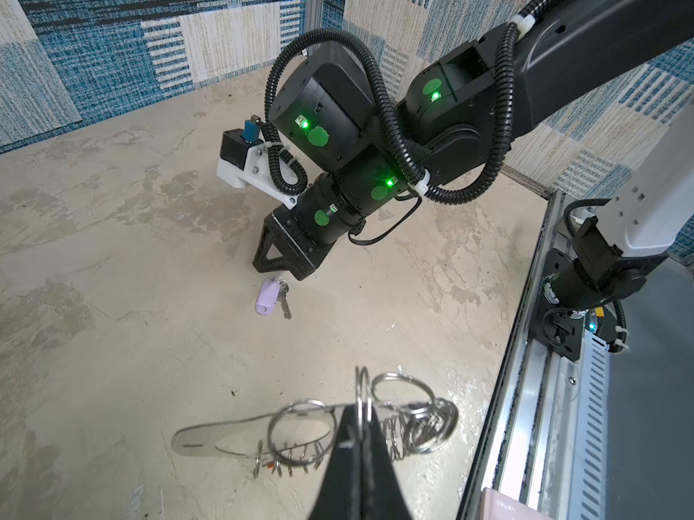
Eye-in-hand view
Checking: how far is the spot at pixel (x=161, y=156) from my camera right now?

467 mm.

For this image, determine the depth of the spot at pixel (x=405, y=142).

204 mm.

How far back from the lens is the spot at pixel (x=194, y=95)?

572 mm.

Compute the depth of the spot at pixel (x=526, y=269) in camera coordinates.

484 mm.

